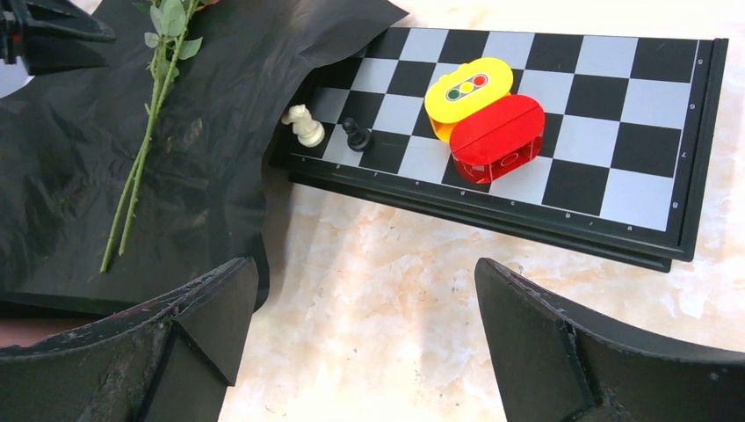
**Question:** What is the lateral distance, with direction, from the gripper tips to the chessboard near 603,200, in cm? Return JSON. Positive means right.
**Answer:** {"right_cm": 15.5}

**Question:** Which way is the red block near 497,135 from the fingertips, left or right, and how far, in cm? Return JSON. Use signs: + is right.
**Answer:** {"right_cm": 8.7}

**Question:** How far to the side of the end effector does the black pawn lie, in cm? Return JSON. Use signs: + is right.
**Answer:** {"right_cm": -0.8}

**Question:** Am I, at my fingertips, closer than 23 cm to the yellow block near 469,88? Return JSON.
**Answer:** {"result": true}

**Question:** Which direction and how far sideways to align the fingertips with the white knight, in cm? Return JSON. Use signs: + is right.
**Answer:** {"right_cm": -5.0}

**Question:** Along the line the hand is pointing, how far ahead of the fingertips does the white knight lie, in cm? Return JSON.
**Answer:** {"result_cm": 18.1}

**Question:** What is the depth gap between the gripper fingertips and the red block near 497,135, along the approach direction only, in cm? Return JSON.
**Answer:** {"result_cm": 12.0}

